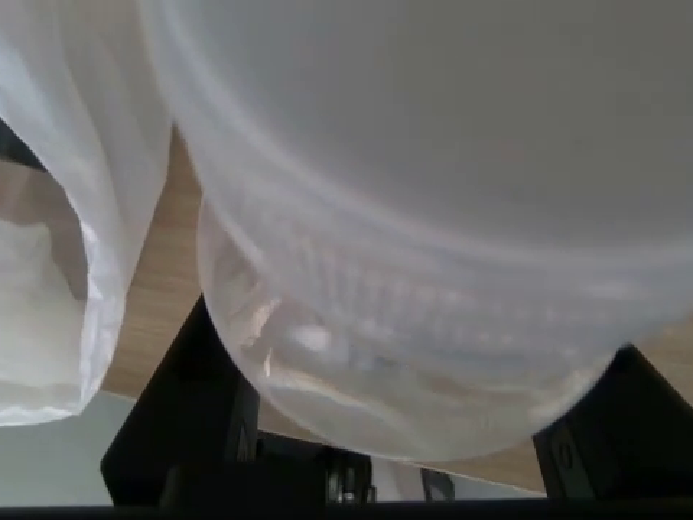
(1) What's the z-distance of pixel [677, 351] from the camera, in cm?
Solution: about 30.0 cm
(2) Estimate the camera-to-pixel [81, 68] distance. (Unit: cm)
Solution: about 28.4 cm
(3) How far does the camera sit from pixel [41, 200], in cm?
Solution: about 36.8 cm
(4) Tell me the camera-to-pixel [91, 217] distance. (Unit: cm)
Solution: about 26.8 cm
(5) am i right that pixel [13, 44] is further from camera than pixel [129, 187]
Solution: no
